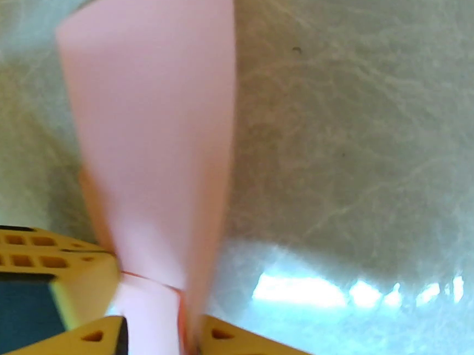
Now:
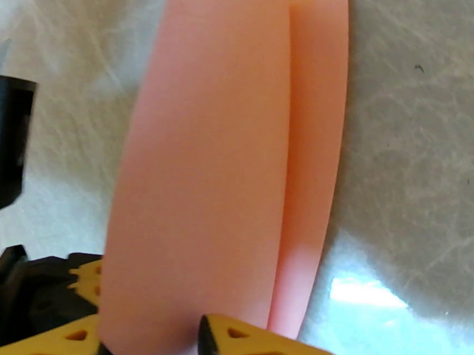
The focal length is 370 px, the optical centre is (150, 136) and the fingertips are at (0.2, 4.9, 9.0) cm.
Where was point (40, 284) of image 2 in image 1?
out of view
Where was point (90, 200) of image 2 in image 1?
out of view
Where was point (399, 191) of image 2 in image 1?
[273, 161]
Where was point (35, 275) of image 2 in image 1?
out of view
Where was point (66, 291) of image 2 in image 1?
out of view
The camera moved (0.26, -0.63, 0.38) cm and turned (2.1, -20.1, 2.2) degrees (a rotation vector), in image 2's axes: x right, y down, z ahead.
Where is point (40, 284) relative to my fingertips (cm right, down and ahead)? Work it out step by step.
Same point in image 1: out of view, so can't triangulate
Depth ≈ 12.6 cm
Right of the camera ≈ -4.2 cm
Down from the camera ≈ 5.5 cm
Offset = (right, down, depth) − fingertips = (-4.2, 5.5, 12.6) − (0.2, 4.9, 9.0) = (-4.4, 0.6, 3.6) cm
Between the fingers? no
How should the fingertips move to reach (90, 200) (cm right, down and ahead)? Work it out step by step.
Same point in image 1: out of view, so can't triangulate
Depth ≈ 21.9 cm
Right of the camera = (x − centre x) × depth / focal length = (90 − 150) × 21.9 / 370 = -3.6 cm
Down from the camera = (y − centre y) × depth / focal length = (200 − 136) × 21.9 / 370 = 3.8 cm
Offset = (right, down, depth) − fingertips = (-3.6, 3.8, 21.9) − (0.2, 4.9, 9.0) = (-3.8, -1.1, 12.9) cm
Between the fingers? no
